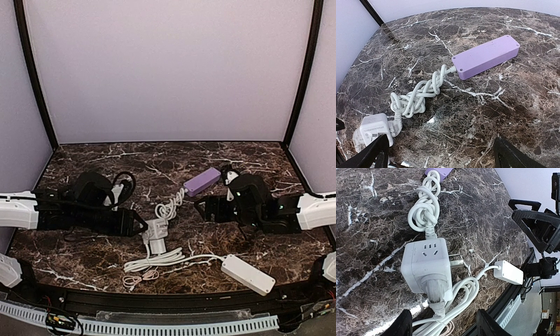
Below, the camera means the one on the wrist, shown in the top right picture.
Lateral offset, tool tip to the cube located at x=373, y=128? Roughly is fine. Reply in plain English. Looks like 0.13 metres left.
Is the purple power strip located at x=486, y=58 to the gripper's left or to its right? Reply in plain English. Right, I think.
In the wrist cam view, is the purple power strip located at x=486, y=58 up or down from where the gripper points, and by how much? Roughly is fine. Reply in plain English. Nudge it 0.04 metres up.
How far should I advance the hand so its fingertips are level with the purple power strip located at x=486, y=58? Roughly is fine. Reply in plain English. That'd be 0.17 metres.
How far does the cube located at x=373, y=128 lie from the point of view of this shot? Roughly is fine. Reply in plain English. Roughly 0.18 metres from the viewpoint.
